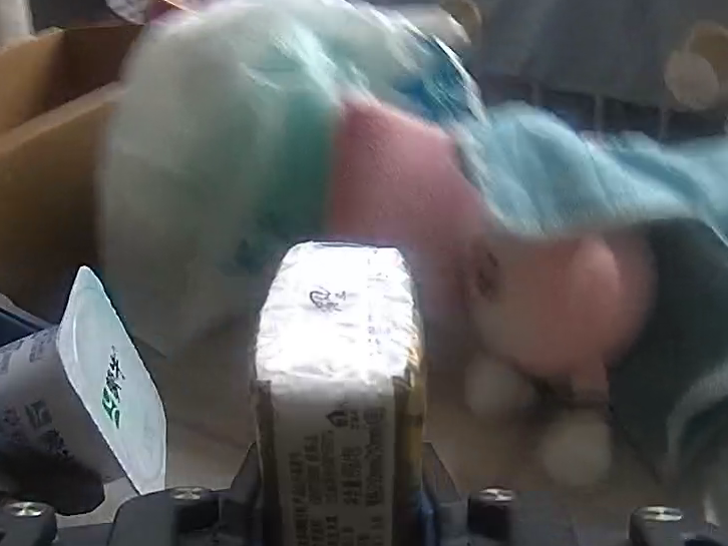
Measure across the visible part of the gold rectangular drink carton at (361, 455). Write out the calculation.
True size ≈ 2.2 cm
Edge pixels: (260, 455), (420, 455)
Size in the image = 420 − 260 = 160 px
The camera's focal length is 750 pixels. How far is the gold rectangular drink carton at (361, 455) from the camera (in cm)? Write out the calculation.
Distance from the camera = focal length × true size / size in the image = 750 × 2.2 / 160 = 10.3 cm
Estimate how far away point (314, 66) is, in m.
0.305
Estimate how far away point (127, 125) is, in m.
0.293
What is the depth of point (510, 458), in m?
0.285
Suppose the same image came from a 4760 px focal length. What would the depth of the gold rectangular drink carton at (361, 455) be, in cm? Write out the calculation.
Distance from the camera = focal length × true size / size in the image = 4760 × 2.2 / 160 = 65.5 cm
